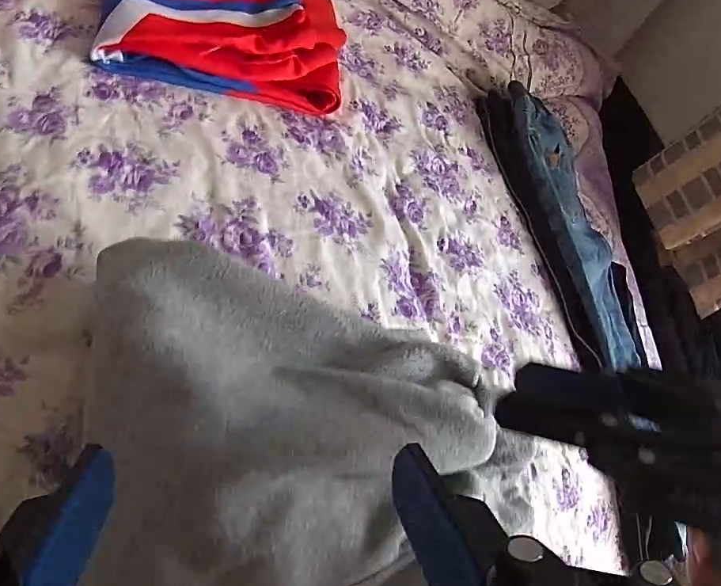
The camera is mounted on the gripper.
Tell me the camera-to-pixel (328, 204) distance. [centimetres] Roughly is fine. 38 centimetres
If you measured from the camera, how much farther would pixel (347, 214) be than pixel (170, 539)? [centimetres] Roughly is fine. 22 centimetres
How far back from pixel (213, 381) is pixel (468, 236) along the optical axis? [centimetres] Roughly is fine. 29 centimetres
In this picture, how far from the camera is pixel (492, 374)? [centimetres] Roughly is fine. 43 centimetres
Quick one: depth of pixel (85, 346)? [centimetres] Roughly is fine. 23 centimetres
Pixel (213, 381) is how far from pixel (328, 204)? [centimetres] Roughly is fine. 21 centimetres
